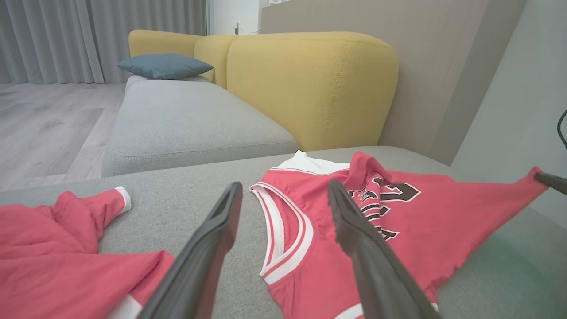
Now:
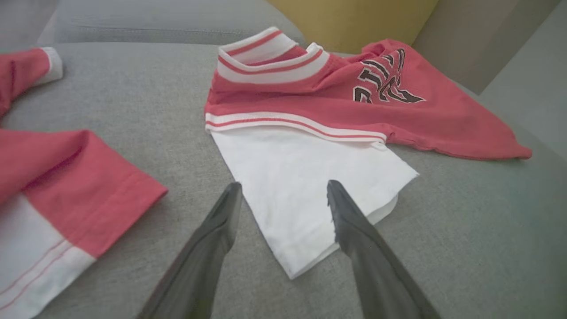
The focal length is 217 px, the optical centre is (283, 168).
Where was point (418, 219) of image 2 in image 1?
hidden
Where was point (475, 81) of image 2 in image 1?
[444, 150]
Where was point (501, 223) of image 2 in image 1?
[461, 281]
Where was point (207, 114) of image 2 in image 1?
hidden
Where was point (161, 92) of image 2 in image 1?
[196, 211]
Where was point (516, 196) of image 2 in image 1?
[476, 255]
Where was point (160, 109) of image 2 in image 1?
[197, 224]
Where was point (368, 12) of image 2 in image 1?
[340, 116]
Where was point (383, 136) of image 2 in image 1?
hidden
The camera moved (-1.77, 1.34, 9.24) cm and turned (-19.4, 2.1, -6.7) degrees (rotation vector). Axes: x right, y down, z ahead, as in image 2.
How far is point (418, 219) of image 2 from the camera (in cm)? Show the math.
In image 1: hidden, so can't triangulate
Depth by eye ≈ 16.7 cm
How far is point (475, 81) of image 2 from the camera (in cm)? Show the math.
In image 1: (444, 150)
Lens distortion: too large to triangulate
Depth by eye ≈ 64.5 cm
